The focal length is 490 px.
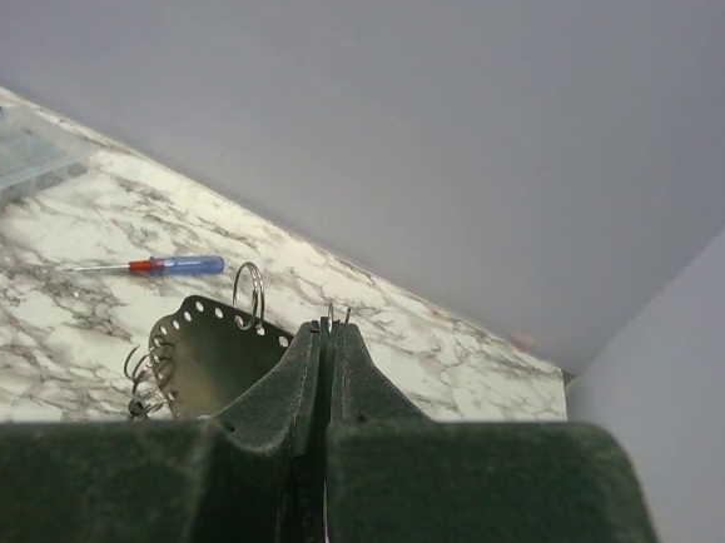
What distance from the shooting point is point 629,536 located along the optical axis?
0.03 m

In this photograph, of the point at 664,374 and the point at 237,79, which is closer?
the point at 664,374

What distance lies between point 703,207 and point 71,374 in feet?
2.50

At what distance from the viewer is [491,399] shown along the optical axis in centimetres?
68.5

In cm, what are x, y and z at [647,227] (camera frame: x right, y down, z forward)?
(38.4, -6.0, 66.1)

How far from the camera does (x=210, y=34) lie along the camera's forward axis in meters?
0.68

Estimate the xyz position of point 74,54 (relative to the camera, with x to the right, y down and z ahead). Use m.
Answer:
(-0.448, -0.338, 0.746)

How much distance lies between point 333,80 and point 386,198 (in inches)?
7.19

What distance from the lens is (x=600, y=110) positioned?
0.60m

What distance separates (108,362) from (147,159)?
0.42m

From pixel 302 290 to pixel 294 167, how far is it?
0.639 ft

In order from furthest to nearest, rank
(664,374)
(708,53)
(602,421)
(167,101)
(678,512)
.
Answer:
(167,101) → (602,421) → (664,374) → (708,53) → (678,512)

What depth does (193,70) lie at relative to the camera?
0.71m

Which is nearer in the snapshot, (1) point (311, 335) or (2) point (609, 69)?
(1) point (311, 335)

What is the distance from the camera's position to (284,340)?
158 mm

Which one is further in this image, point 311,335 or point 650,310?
point 650,310

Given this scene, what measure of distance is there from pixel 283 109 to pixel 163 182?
230mm

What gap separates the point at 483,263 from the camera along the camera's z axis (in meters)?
0.75

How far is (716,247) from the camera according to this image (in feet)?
2.08

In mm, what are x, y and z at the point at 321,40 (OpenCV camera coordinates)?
(-55, -306, 645)

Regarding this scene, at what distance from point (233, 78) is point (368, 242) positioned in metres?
0.32

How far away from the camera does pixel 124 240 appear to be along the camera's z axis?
2.102 ft

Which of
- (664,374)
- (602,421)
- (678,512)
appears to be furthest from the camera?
(602,421)
